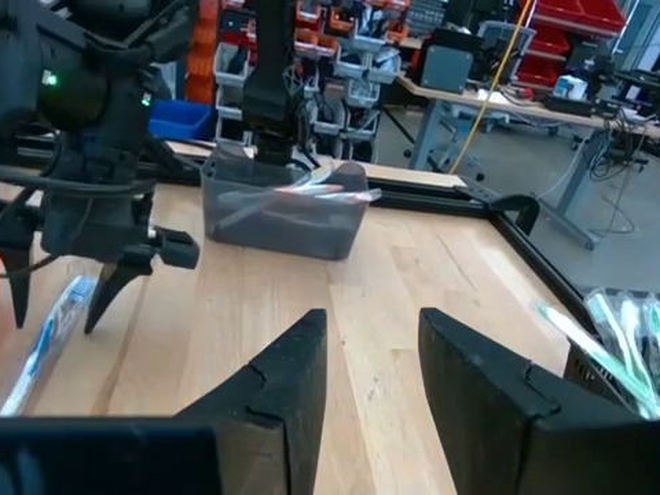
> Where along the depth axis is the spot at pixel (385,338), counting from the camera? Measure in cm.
43.8 cm
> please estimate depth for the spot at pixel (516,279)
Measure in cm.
58.6 cm
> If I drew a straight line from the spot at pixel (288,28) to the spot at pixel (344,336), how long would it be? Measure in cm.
36.8 cm
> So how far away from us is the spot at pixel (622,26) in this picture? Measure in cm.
452.1 cm
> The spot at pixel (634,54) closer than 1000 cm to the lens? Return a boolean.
True
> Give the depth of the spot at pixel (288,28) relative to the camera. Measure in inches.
20.8 in
